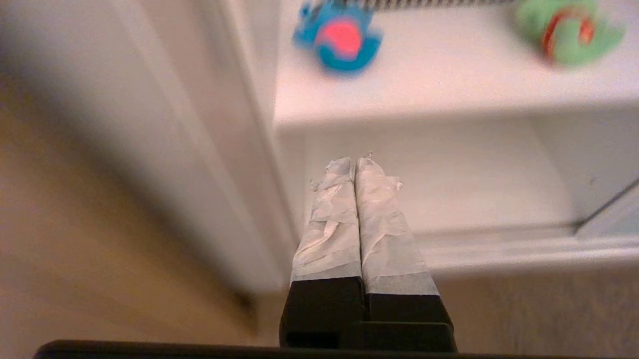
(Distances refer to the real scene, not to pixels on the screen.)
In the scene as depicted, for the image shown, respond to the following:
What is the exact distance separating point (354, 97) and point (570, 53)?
0.350 m

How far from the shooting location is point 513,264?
834 millimetres

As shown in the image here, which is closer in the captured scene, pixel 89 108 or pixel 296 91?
pixel 89 108

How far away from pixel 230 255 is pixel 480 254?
0.628m

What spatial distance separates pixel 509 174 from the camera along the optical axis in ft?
3.141

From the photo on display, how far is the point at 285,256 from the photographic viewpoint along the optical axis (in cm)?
69.4

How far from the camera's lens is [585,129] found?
0.823 m

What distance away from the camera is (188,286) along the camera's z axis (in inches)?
19.01

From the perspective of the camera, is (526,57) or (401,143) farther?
(401,143)

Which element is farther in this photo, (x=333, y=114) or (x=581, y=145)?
(x=581, y=145)

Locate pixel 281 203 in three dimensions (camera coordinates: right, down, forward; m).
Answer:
(-0.079, 0.039, 0.672)

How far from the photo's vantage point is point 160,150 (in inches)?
15.29

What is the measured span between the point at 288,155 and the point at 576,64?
0.515m

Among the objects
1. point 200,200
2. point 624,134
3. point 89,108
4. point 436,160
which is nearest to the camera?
point 89,108

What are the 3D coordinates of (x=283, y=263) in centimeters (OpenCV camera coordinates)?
(-8.0, 17.3, 71.7)

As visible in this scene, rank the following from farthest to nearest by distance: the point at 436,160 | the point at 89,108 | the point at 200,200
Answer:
the point at 436,160
the point at 200,200
the point at 89,108

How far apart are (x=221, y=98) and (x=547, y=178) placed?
95.6 centimetres

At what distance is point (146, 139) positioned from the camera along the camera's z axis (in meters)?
0.372

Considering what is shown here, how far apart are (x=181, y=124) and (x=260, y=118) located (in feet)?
0.567

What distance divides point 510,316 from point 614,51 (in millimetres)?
621

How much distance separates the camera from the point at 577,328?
2.588 feet

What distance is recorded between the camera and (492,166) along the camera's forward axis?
977 millimetres

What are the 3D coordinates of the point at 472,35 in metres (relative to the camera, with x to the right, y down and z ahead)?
(0.286, -0.282, 0.604)
